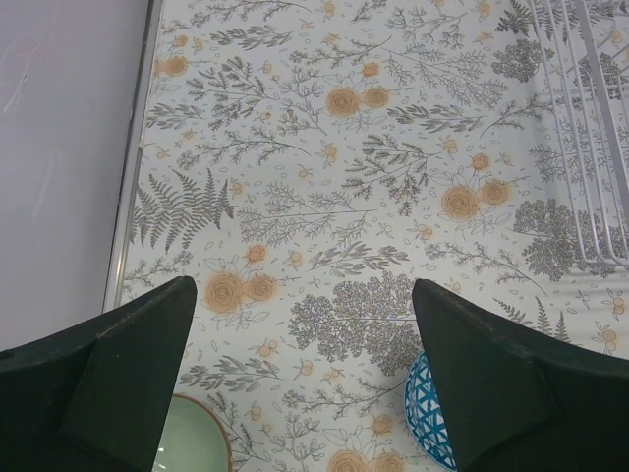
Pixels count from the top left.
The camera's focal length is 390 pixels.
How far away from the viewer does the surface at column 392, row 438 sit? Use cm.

38.2 centimetres.

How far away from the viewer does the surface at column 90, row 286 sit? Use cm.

44.7 centimetres.

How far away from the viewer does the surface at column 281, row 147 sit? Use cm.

45.9 centimetres.

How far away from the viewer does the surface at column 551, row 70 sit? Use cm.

45.4 centimetres.

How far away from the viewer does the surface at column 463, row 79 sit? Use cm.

46.0 centimetres.

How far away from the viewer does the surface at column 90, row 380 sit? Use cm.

7.9 centimetres.

